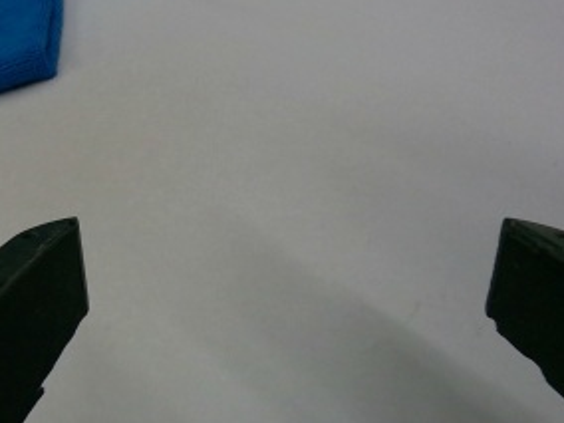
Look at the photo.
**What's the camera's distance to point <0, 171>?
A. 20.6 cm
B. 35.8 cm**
A

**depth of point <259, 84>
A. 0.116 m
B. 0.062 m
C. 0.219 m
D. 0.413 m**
C

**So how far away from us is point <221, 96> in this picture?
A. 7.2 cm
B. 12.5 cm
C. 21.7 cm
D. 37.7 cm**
C

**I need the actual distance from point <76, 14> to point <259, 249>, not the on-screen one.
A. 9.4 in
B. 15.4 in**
A

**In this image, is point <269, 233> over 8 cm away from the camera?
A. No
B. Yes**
B

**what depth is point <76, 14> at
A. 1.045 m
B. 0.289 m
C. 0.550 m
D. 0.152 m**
B

